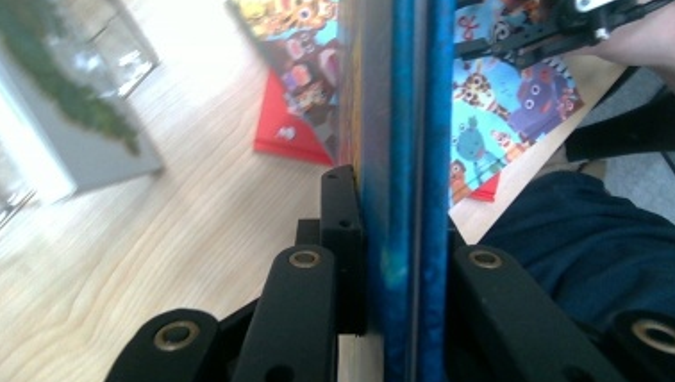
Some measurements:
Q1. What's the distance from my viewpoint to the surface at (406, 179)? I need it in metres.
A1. Close to 0.065m.

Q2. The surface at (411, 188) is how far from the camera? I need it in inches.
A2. About 2.6in from the camera.

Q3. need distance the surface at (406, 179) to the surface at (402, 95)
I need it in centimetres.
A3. That's roughly 1.4cm.

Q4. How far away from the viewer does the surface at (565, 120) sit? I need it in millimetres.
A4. The depth is 427mm.

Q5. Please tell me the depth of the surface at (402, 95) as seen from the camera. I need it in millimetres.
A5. It's 64mm away.

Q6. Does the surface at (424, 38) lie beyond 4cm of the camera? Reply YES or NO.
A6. YES.

